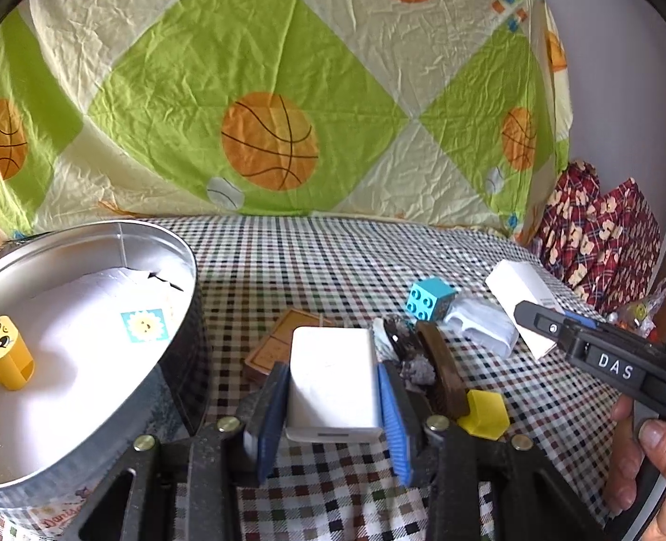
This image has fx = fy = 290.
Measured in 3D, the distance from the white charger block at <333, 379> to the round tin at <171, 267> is 0.188 m.
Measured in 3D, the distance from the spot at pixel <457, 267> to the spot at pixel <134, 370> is 0.427 m.
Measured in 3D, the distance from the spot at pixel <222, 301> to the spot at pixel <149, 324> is 0.084 m.
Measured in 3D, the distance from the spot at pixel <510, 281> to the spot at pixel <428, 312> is 0.095 m.
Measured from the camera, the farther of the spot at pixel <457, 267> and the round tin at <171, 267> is the spot at pixel <457, 267>.
